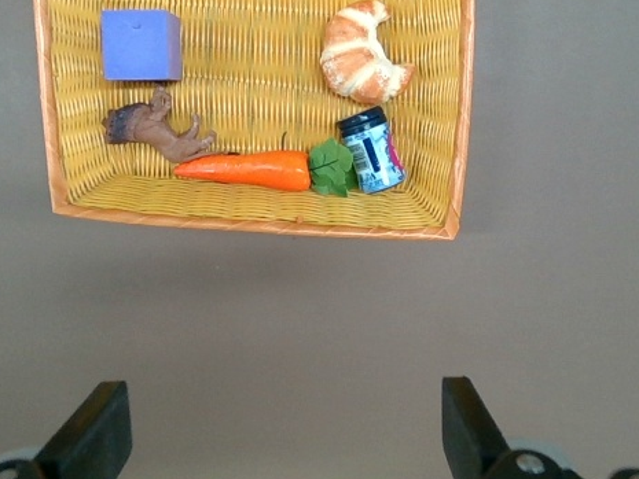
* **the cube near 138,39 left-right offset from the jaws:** 155 millimetres left
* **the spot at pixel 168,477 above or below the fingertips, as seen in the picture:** below
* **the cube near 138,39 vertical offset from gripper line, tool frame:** 162 millimetres up
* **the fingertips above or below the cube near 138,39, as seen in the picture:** below
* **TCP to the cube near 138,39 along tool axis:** 343 millimetres
